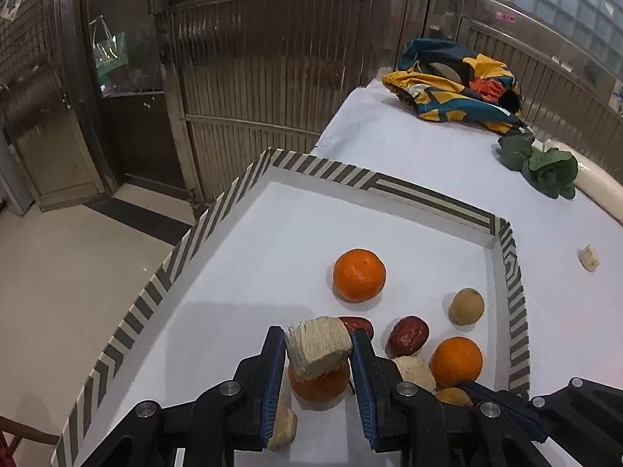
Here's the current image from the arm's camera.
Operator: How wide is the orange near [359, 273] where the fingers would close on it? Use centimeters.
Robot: 3.3
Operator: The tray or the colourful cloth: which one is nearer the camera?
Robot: tray
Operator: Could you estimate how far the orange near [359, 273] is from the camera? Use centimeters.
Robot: 16.8
